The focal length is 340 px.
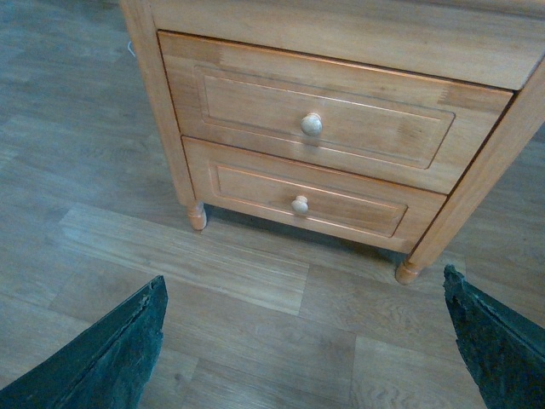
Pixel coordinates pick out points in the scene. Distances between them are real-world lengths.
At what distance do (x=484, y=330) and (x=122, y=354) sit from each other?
8.6cm

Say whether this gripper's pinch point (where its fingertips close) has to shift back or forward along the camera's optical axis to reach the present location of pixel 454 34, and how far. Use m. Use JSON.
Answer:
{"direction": "forward", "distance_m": 0.193}

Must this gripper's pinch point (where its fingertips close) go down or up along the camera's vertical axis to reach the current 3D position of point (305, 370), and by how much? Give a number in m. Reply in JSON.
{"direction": "down", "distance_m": 0.234}

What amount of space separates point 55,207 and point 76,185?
6.9 centimetres

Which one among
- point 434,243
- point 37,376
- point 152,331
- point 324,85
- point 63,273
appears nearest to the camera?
point 37,376

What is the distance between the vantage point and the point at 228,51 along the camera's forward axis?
36.8 centimetres

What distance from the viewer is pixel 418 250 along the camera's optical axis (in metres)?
0.535

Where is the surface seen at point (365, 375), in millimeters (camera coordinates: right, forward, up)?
(147, 533, -264)

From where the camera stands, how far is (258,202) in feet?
1.826

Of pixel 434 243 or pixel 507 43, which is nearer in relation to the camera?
pixel 507 43

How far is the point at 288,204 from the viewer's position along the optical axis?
0.537 metres

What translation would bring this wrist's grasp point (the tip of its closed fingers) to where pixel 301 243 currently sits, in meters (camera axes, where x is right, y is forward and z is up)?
(0.050, 0.584, -0.047)

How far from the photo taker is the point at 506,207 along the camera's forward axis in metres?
0.766

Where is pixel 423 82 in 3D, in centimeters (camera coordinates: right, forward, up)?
(14.8, 33.1, 12.5)

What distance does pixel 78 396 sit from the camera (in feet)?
0.201

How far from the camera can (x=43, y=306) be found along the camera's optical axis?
0.595 metres

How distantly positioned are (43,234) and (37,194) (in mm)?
123

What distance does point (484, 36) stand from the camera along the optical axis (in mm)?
288

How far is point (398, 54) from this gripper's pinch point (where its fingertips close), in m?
0.299

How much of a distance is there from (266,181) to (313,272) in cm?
22.9

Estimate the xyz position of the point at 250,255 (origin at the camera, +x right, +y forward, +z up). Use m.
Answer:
(-0.044, 0.665, -0.091)

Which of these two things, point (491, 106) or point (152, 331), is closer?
point (152, 331)

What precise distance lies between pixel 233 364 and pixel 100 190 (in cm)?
49.4

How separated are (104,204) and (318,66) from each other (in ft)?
1.925

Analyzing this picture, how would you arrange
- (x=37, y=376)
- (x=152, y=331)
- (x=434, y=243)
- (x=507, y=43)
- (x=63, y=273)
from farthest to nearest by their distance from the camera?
1. (x=63, y=273)
2. (x=434, y=243)
3. (x=507, y=43)
4. (x=152, y=331)
5. (x=37, y=376)

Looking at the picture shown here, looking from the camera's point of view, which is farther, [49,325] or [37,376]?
[49,325]

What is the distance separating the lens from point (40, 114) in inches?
36.84
